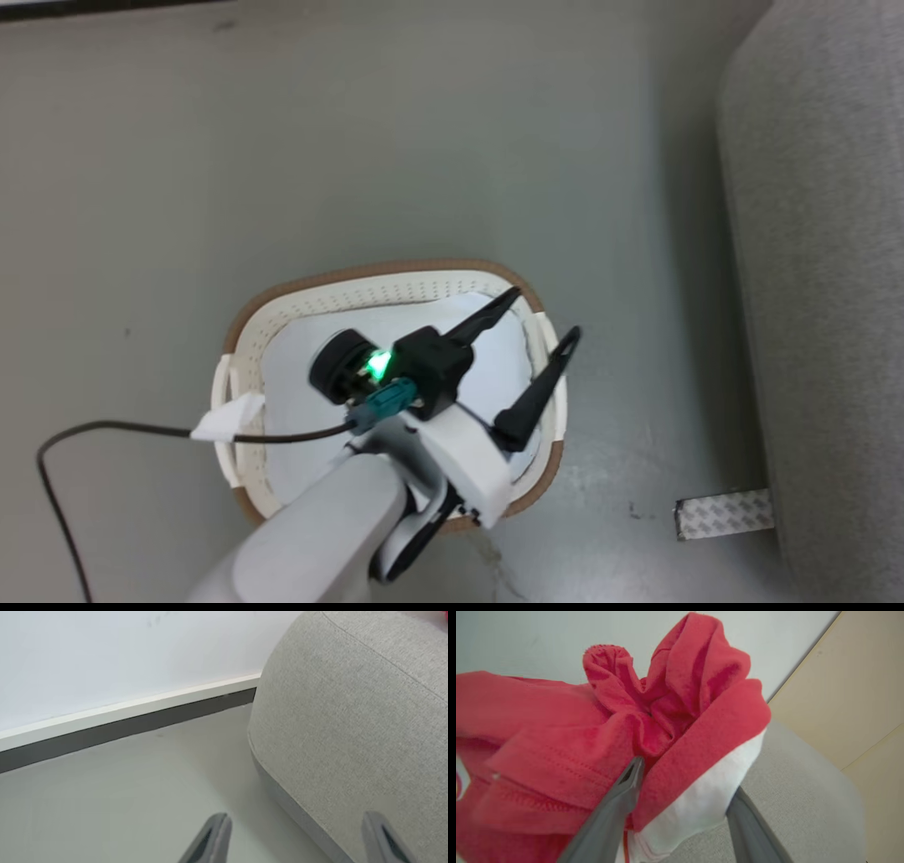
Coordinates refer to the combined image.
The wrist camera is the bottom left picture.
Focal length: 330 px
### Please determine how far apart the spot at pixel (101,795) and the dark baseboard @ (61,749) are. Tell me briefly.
~109 mm

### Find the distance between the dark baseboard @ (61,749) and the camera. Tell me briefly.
About 592 mm from the camera.

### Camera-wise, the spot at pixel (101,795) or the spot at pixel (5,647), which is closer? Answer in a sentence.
The spot at pixel (5,647) is in front.

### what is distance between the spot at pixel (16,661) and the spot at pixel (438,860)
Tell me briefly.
Best guess: 558 mm.

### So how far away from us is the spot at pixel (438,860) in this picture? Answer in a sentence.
It's 281 mm away.

